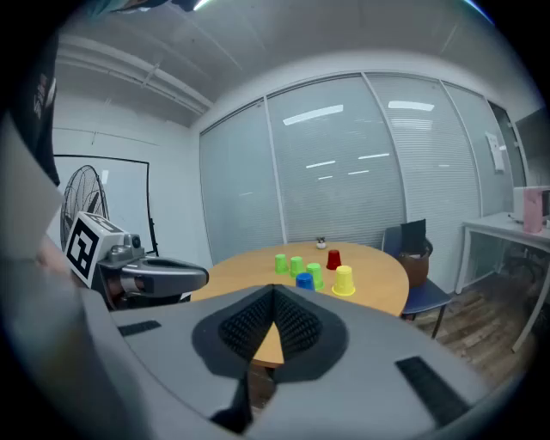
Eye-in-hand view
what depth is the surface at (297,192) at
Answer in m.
1.135 m

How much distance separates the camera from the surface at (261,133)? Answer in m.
1.197 m

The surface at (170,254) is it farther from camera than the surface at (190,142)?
no

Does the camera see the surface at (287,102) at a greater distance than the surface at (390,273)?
yes

